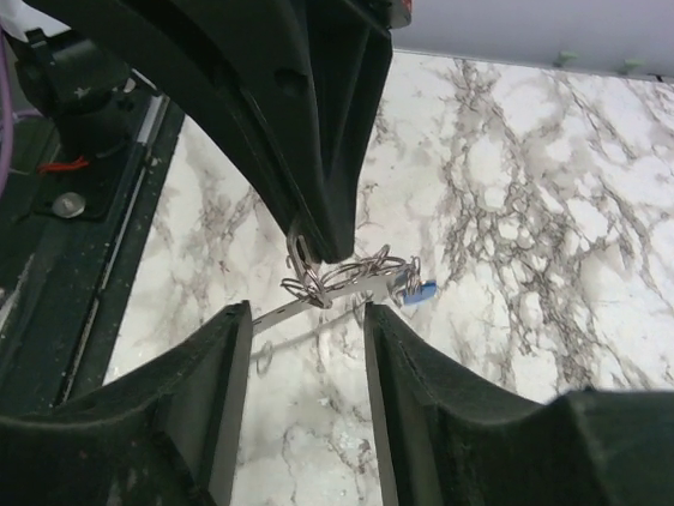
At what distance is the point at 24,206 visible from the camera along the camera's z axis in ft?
1.456

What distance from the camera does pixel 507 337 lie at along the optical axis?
425mm

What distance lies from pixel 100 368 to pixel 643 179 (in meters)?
0.611

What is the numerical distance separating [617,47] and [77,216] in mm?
759

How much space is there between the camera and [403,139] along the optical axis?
0.551 metres

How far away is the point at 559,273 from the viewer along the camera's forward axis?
46.9cm

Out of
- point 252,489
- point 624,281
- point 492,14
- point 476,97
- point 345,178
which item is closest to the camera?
point 345,178

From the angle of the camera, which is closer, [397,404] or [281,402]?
[397,404]

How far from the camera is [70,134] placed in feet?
1.476

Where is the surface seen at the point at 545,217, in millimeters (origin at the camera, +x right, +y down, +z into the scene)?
(224, -38, 508)

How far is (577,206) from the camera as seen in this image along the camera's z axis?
0.521m

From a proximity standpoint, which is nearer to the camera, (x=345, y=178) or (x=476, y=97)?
(x=345, y=178)

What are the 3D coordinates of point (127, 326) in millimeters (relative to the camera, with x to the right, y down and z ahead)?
(-177, 62, 393)

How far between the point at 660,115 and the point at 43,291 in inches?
29.71

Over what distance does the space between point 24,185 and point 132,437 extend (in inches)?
19.51

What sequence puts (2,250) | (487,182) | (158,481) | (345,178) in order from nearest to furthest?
(158,481), (345,178), (2,250), (487,182)

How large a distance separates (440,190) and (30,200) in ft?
1.368

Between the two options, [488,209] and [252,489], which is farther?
[488,209]

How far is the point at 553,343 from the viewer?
42.6 cm

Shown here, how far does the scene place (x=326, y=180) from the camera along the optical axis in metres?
0.148

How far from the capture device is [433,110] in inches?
23.04

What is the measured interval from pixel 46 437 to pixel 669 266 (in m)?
0.581

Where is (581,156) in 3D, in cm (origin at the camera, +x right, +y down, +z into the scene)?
(29.4, -11.6, 56.8)
